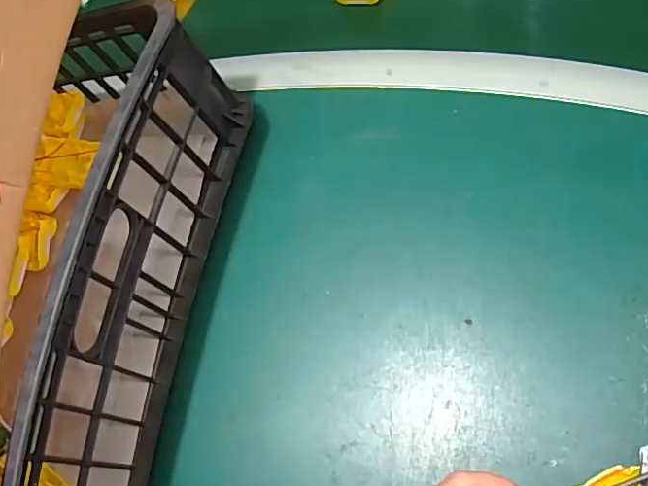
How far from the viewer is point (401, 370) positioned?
369 millimetres

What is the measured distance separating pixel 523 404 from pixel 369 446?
99mm

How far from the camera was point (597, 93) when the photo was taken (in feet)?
1.332

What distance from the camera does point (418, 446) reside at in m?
0.343

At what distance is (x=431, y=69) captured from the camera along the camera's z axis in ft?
1.493

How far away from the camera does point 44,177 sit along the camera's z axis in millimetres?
480

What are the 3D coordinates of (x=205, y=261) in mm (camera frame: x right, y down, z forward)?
(-89, 12, 444)

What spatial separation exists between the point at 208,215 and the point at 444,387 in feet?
0.716

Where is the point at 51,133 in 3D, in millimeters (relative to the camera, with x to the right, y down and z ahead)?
(-241, -111, 494)

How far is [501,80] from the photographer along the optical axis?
0.430m

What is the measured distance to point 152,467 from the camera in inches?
15.36

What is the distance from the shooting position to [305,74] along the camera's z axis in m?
0.490

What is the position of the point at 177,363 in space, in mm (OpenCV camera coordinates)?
(-107, 84, 418)

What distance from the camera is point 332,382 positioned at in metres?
0.378
